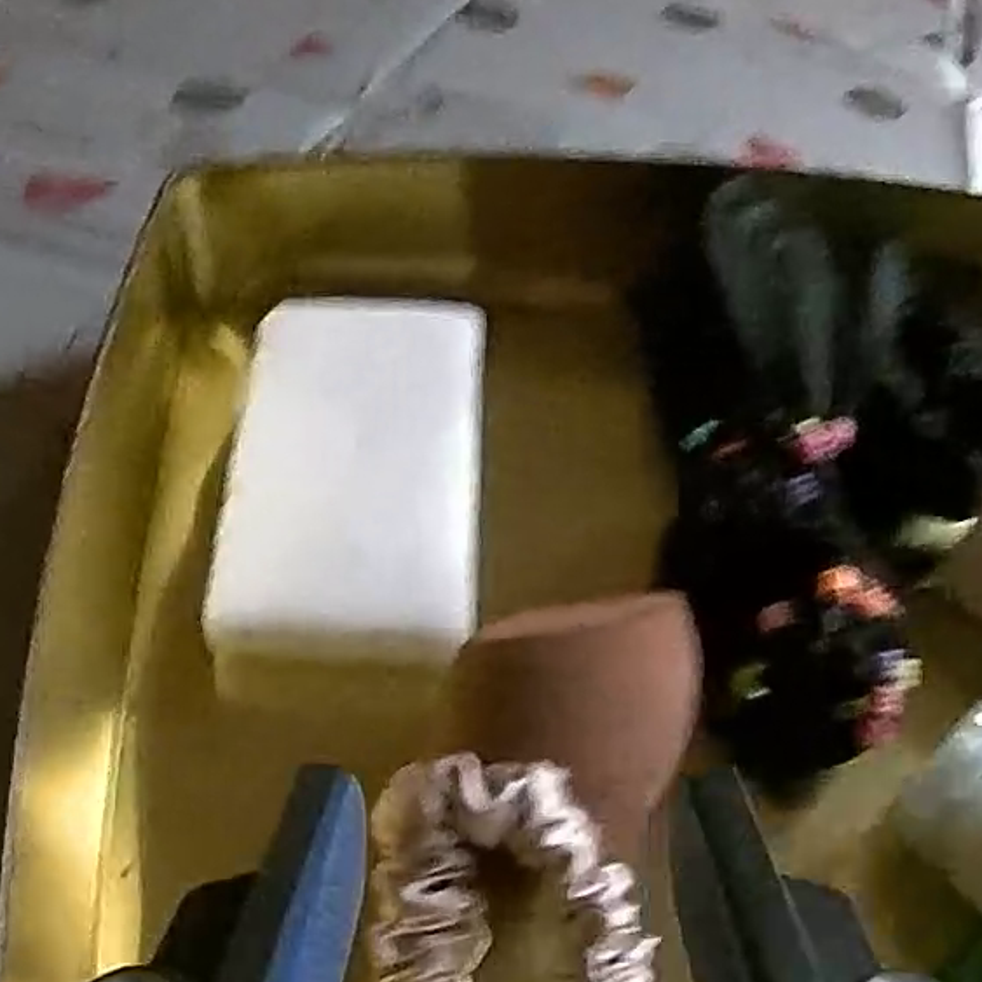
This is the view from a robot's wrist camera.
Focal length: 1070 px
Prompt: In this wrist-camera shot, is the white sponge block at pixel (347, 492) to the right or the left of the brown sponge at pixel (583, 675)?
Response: left

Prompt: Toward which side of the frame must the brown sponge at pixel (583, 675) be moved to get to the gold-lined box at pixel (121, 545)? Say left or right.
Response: left

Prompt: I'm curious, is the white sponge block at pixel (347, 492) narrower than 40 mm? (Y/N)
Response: N

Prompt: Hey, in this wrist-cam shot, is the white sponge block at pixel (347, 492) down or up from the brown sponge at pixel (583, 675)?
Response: up

